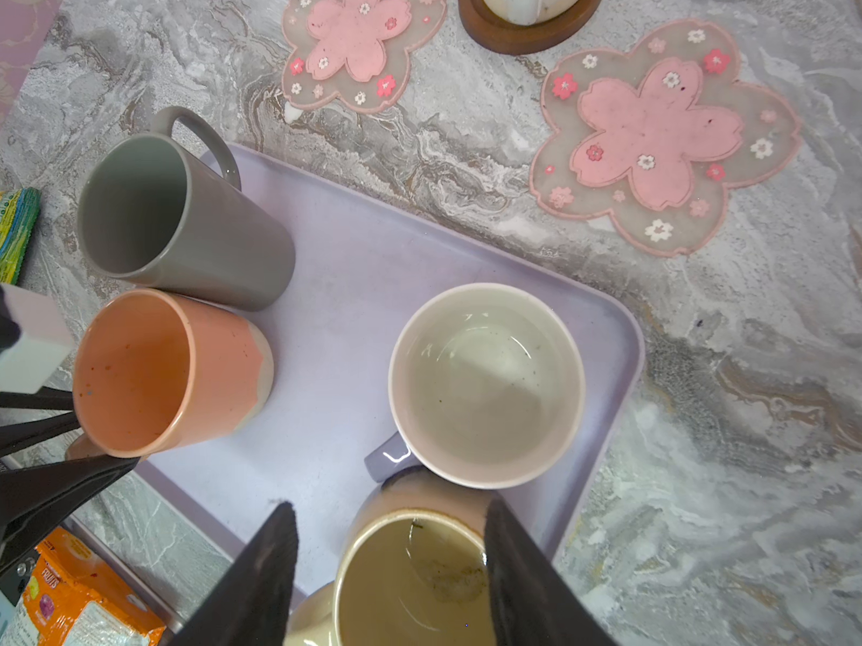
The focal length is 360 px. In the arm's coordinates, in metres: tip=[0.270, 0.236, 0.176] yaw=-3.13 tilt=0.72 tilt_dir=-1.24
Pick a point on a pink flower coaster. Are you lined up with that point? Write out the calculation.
Pink flower coaster: pixel (666, 135)
Going straight down, the gripper lands at: (427, 468)
Gap right in the picture ≈ 0.152 m
Gap up in the picture ≈ 0.187 m
Picture right, in the arm's axes = (cos(yaw), sin(yaw)) = (cos(-3.13), sin(-3.13)) = (-1.000, -0.012)
Picture up, in the arm's axes = (-sin(yaw), cos(yaw)) = (0.012, -1.000)
Move = gap right × picture right + gap up × picture up = 0.152 × (-1.000, -0.012) + 0.187 × (0.012, -1.000) = (-0.150, -0.189) m
Target = tip + move = (0.270, 0.236) + (-0.150, -0.189) = (0.120, 0.047) m
Distance to move = √((-0.150)² + (-0.189)²) = 0.241 m
Lined up (within 0.02 m)? 0.241 ≥ 0.02, so no
